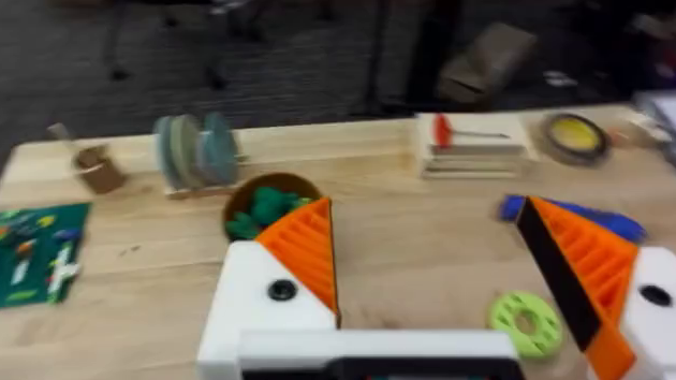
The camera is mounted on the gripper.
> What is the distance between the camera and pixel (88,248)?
Approx. 58.8 cm
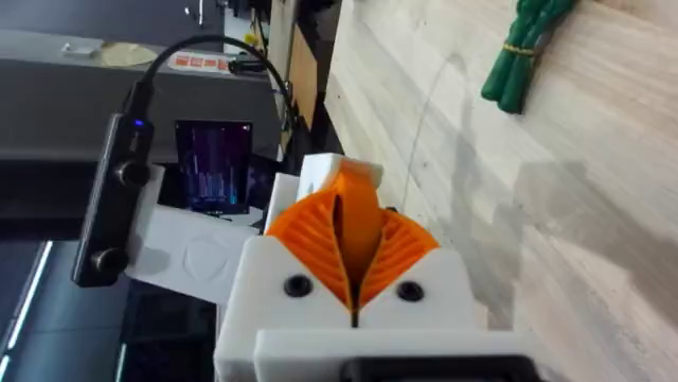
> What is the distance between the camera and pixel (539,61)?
Approx. 27.9 cm
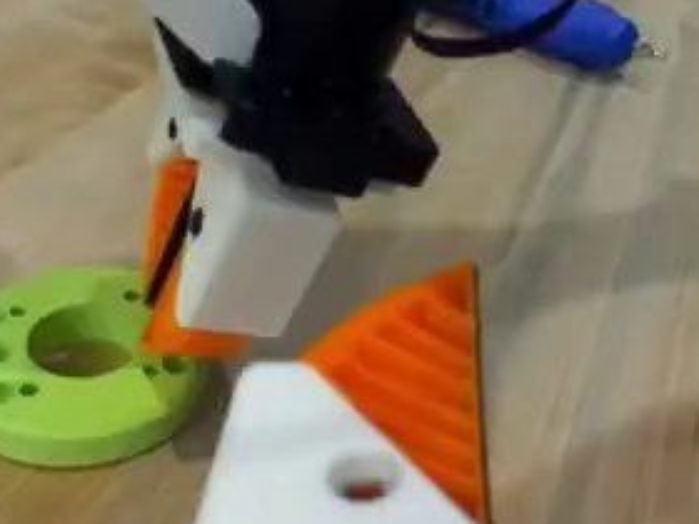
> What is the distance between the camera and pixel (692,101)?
Approx. 62.7 cm
